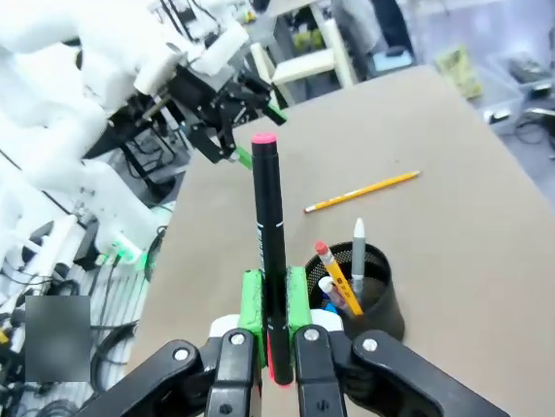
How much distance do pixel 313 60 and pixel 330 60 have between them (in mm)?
102

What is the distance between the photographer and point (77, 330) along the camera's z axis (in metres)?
0.716

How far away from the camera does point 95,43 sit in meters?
0.410

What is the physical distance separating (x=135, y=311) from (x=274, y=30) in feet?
6.852

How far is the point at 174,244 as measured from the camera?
1.916 feet

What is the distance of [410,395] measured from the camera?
0.074m

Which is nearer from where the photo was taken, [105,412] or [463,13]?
[105,412]

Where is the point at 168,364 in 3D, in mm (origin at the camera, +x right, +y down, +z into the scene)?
(-29, 41, 84)

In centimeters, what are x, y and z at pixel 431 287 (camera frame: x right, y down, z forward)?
(16.6, 8.4, 35.1)

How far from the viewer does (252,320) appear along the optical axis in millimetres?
107

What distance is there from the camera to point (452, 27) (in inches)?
110.18

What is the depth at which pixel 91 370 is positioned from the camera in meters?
0.602

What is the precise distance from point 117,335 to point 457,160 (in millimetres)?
717

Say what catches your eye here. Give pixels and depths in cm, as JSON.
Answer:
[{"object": "pen holder", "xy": [368, 295], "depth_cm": 31.6}, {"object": "marker", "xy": [269, 217], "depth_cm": 12.0}]

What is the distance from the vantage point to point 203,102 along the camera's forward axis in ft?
1.446

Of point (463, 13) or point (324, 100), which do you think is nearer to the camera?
point (324, 100)

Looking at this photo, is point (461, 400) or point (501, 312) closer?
point (461, 400)

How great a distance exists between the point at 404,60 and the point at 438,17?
5.689 ft
